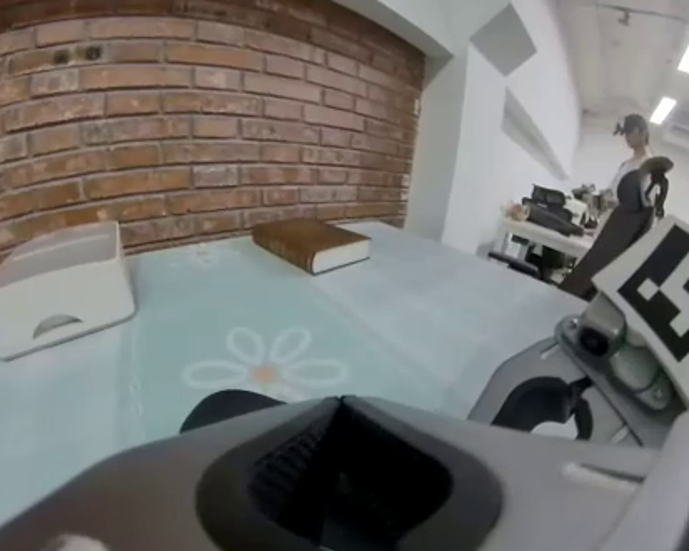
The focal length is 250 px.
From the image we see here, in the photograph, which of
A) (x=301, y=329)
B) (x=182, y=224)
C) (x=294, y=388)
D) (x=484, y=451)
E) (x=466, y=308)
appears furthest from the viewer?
(x=182, y=224)

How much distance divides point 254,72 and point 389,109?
19.41 inches

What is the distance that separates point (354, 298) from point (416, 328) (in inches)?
4.06

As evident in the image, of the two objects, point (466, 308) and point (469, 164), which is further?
point (469, 164)

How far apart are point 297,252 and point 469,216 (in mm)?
877

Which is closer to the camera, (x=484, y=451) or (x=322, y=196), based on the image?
(x=484, y=451)

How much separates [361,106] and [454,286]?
650 millimetres

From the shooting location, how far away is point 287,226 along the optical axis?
54.3 centimetres

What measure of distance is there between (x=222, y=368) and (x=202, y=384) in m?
0.027

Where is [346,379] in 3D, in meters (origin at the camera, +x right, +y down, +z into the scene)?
(0.002, 0.101, 0.233)

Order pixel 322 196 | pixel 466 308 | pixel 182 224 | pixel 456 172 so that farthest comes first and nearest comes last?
pixel 456 172, pixel 322 196, pixel 182 224, pixel 466 308

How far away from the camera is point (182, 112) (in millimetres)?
442

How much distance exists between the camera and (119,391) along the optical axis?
0.555 feet

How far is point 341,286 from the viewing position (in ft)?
1.337

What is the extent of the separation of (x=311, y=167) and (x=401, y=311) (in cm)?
54.2

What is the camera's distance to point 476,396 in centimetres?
22.3

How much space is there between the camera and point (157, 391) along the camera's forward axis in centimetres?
18.2

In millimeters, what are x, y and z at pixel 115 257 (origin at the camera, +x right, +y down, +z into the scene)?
(-277, -22, 239)

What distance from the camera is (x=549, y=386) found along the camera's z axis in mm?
125

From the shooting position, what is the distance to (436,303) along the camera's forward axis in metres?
0.385

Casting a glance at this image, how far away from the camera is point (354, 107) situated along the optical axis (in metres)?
0.716

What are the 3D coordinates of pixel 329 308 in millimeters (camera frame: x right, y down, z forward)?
(-21, 45, 345)

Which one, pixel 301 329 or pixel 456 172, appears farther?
pixel 456 172
